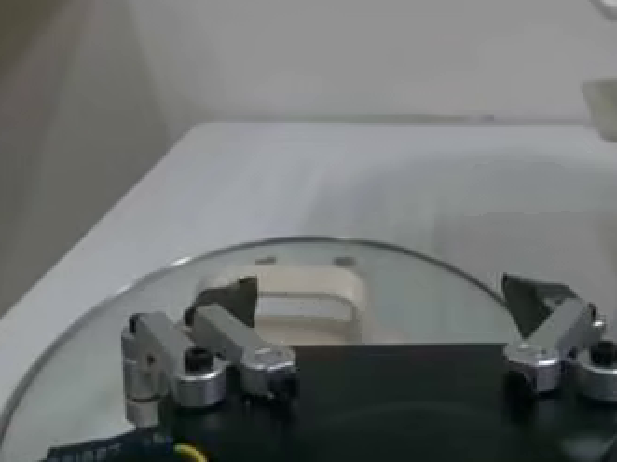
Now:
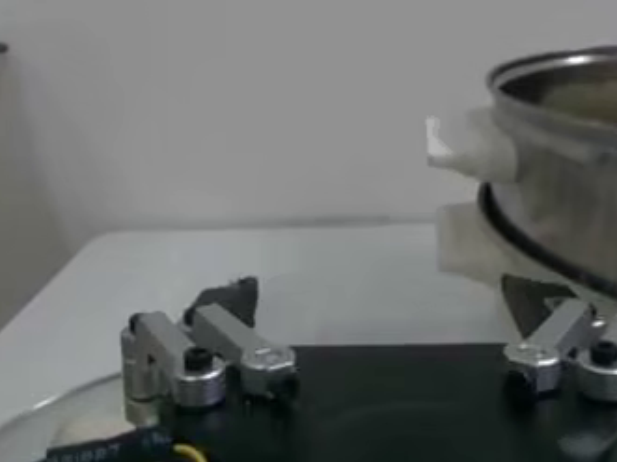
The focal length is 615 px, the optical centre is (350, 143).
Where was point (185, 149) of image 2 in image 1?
[286, 38]
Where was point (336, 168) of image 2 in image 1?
[440, 63]
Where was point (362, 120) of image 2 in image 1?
[472, 12]
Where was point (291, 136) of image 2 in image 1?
[396, 27]
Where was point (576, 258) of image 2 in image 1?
out of view
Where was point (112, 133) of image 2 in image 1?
[213, 19]
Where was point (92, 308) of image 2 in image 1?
[201, 185]
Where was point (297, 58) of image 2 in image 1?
out of view
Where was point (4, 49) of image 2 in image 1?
out of view
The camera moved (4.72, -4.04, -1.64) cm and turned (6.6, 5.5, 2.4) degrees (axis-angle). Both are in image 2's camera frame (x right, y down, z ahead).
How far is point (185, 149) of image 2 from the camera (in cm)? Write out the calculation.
Match in image 1: (286, 38)
Lens distortion: small
Corrected for the turn = (286, 38) rotated by (-6.6, -5.5, -2.4) degrees = (224, 113)
Shift in x = 224 - 185 = 39 px
Pixels from centre = 224 - 350 = -126 px
Depth = (focal length * move right - pixels from centre * move ahead) / shift = (615 * 4.72 - (-126) * (-1.64)) / 39 = (2902.8 - 206.64) / 39 = 2696.16 / 39 = 69.1 cm
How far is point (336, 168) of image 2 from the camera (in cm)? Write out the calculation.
Match in image 1: (440, 63)
Lens distortion: small
Corrected for the turn = (440, 63) rotated by (-6.6, -5.5, -2.4) degrees = (378, 132)
Shift in x = 378 - 336 = 42 px
Pixels from centre = 378 - 350 = 28 px
Depth = (focal length * move right - pixels from centre * move ahead) / shift = (615 * 4.72 - 28 * (-1.64)) / 42 = (2902.8 - (-45.92)) / 42 = 2948.72 / 42 = 70.2 cm
